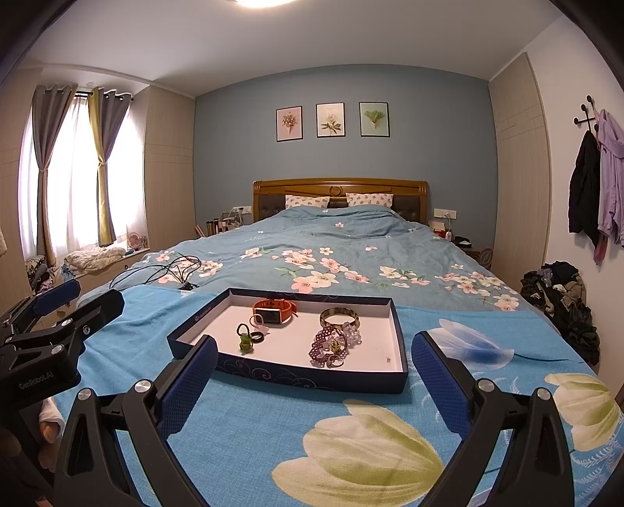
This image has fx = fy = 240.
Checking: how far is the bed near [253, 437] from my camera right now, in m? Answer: About 0.174m.
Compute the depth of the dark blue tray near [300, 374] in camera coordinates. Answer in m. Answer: About 0.234m.
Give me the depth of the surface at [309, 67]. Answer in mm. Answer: About 1958mm.
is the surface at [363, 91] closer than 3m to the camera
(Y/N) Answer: Y.
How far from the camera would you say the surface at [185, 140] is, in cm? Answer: About 237.7cm.
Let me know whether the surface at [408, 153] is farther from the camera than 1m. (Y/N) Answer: Y.
